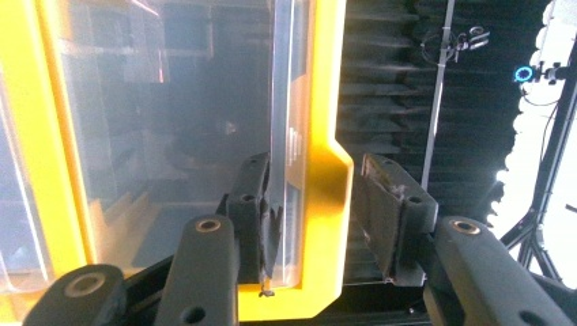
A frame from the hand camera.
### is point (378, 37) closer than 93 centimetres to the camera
no

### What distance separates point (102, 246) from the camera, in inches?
From where the picture was taken, point (102, 246) is about 4 inches away.

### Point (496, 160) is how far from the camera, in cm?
In camera coordinates, point (496, 160) has a depth of 203 centimetres.

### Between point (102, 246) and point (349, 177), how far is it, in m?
In the real scene, point (349, 177) and point (102, 246) are separated by 0.09 metres, point to point.

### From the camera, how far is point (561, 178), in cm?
From the viewpoint of this photo, point (561, 178) is 120 centimetres away.

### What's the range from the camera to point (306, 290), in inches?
Seen from the camera, point (306, 290) lies at a depth of 5 inches.

